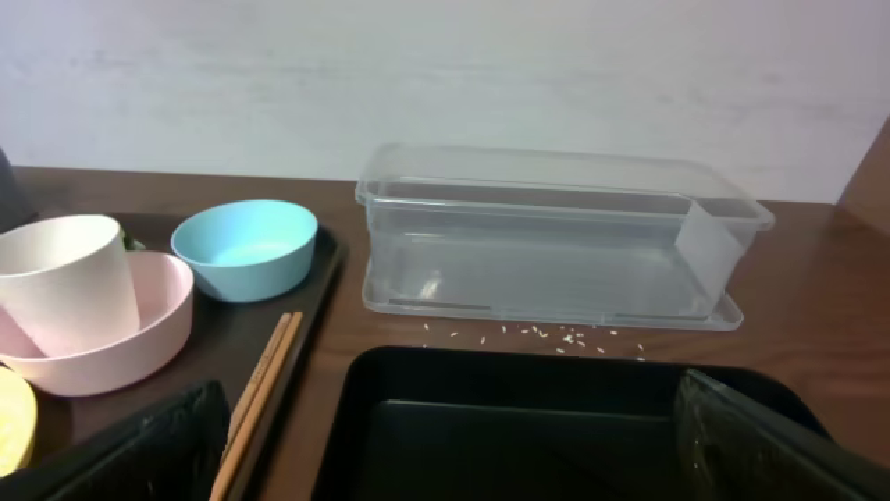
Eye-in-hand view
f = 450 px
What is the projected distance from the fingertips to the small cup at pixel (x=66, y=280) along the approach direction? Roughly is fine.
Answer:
0.15 metres
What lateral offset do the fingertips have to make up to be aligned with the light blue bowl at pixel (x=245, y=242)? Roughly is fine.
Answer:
0.19 metres left
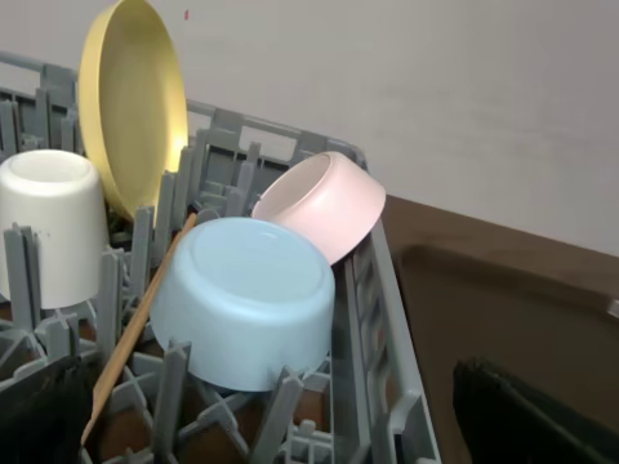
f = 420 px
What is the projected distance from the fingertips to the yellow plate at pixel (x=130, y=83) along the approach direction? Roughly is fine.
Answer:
0.31 metres
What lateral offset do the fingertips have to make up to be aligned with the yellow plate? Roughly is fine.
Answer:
0.12 metres left
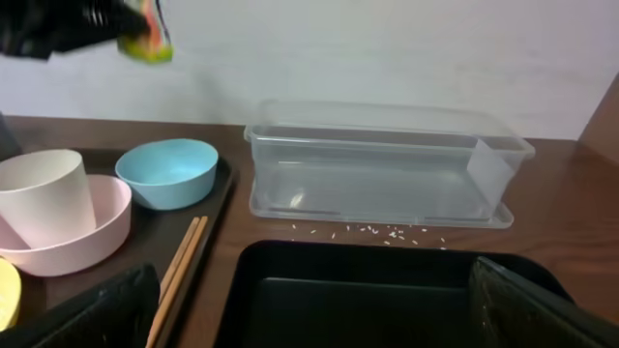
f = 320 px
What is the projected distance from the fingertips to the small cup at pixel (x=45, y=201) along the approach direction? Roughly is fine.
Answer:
0.16 metres
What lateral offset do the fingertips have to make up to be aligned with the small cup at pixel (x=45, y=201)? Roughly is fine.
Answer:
0.22 metres left
